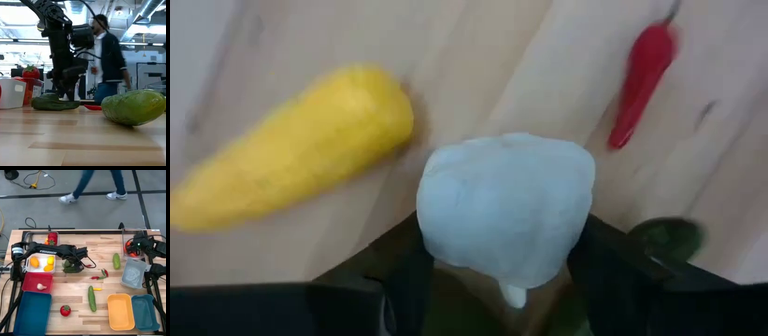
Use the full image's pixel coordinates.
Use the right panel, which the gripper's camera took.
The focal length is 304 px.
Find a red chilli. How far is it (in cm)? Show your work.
Pixel: (642, 84)
Endpoints: (627, 64), (659, 82)
Size in the image = √((659 − 627)² + (82 − 64)²) = 37 px
Physical size ≈ 1.5 cm
Depth = focal length × physical size / size in the image = 304 × 1.5 / 37 = 12.3 cm
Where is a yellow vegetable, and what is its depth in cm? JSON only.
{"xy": [291, 158], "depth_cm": 11.0}
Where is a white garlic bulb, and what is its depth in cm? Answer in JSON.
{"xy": [505, 210], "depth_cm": 8.7}
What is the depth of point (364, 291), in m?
0.053
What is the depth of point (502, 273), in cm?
9.1
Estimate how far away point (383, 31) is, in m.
0.137
